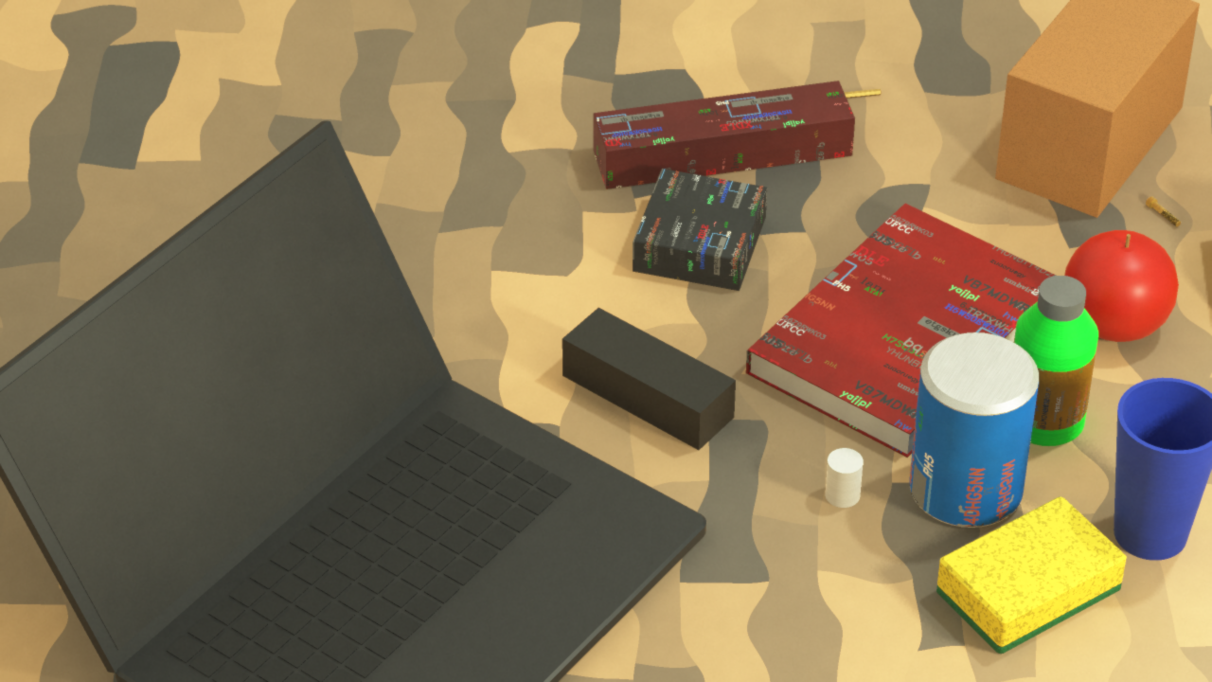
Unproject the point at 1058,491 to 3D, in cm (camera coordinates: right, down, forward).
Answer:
(29.5, 9.8, 199.0)

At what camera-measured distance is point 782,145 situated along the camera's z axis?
221.6 centimetres

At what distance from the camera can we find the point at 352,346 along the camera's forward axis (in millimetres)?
1988

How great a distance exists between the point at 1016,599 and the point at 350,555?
1.371 ft

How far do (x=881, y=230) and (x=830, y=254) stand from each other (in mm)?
41

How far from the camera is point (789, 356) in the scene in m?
2.05

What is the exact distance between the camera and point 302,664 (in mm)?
1865

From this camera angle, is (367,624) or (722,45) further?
(722,45)

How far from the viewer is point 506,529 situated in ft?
6.38

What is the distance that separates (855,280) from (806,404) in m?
0.11

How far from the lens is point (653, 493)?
1972 mm

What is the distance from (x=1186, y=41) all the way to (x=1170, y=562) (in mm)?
457

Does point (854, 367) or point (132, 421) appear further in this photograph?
point (854, 367)

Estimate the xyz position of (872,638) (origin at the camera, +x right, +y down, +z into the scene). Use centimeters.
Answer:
(16.6, 18.5, 189.7)

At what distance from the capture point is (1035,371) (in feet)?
6.29

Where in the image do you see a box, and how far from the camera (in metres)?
[700, 229], 2.133 metres

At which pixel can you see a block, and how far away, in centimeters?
[649, 378], 201.7 centimeters

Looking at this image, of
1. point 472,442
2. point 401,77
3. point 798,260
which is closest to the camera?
point 472,442

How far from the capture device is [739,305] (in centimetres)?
212.0
